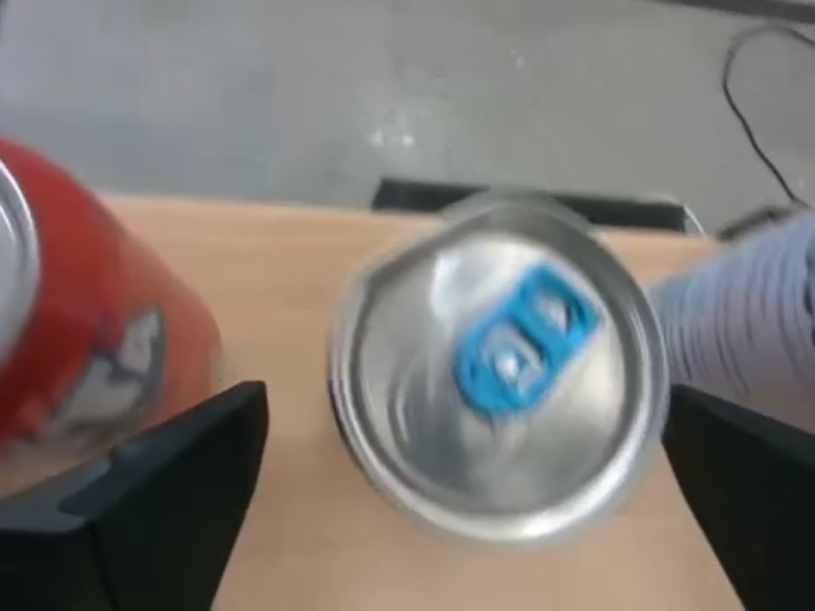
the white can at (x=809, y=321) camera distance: 10.2 cm
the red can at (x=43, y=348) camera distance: 9.2 cm
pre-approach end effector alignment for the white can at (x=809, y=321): 6.4 cm to the right / 1.9 cm up
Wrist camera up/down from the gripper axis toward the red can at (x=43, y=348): up
